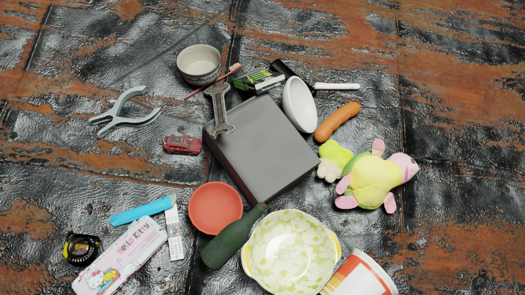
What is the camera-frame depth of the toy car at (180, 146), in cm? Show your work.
Edges: (163, 143), (202, 146)
Actual span across the view ≈ 9.2 cm
Span in the image = sqrt((202 - 163)^2 + (146 - 143)^2) = 39 px
Focal length ≈ 380 px
Distance = focal length * actual span / span in the image = 380 * 9.2 / 39 = 89.6 cm
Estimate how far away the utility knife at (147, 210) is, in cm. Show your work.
Edges: (110, 223), (176, 198)
Actual span across the view ≈ 15.7 cm
Span in the image = sqrt((176 - 110)^2 + (223 - 198)^2) = 71 px
Distance = focal length * actual span / span in the image = 380 * 15.7 / 71 = 84.0 cm
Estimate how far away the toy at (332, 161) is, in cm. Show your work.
Edges: (338, 143), (318, 178)
Actual span across the view ≈ 9.8 cm
Span in the image = sqrt((338 - 318)^2 + (178 - 143)^2) = 40 px
Distance = focal length * actual span / span in the image = 380 * 9.8 / 40 = 93.1 cm
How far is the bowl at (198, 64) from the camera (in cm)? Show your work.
Edges: (176, 64), (221, 64)
Actual span across the view ≈ 11.6 cm
Span in the image = 221 - 176 = 45 px
Distance = focal length * actual span / span in the image = 380 * 11.6 / 45 = 98.0 cm
